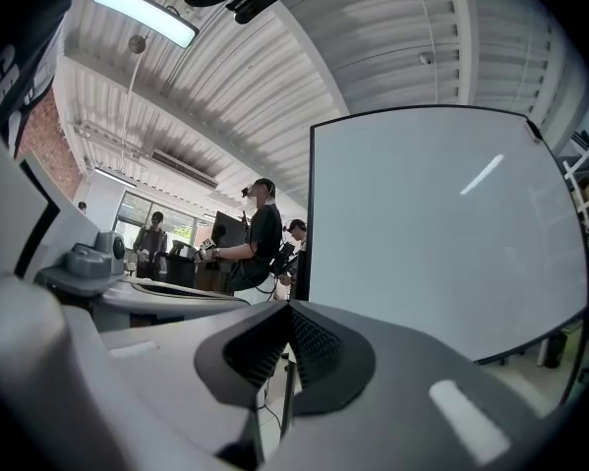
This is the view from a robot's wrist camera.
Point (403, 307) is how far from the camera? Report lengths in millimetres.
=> 296 millimetres
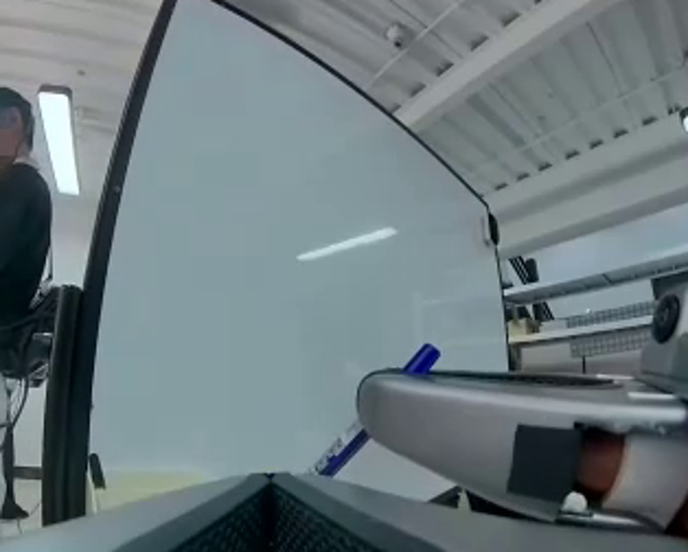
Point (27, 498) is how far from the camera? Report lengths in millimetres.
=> 1366 millimetres
